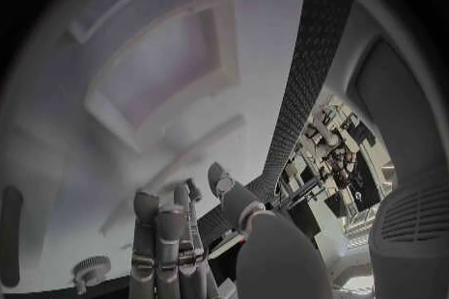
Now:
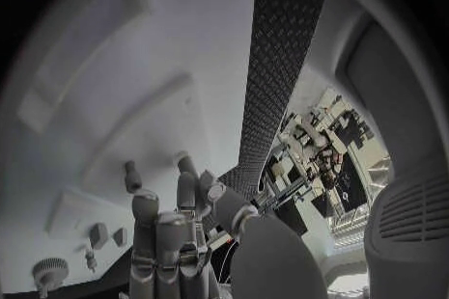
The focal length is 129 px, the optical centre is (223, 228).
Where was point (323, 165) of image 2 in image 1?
[336, 164]
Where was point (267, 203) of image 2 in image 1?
[281, 204]
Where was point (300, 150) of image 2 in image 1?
[313, 149]
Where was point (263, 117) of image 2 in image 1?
[285, 134]
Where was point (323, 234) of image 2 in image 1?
[337, 234]
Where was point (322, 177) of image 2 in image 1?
[334, 177]
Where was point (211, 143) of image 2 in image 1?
[246, 158]
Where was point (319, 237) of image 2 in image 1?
[332, 237]
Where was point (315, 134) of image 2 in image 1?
[327, 133]
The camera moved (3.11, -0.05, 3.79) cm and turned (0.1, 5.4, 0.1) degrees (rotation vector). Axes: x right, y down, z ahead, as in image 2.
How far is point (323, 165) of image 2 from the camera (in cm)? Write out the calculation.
Match in image 1: (336, 164)
Lens distortion: too large to triangulate
Depth by eye: about 203.9 cm
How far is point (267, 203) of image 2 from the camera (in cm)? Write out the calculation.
Match in image 1: (281, 204)
Lens distortion: small
Without the rotation = (281, 204) rotated by (-0.1, -5.4, -0.1) degrees = (267, 205)
Parallax in y = 205 - 203 = 2 px, too small to triangulate
Depth by eye: about 110.3 cm
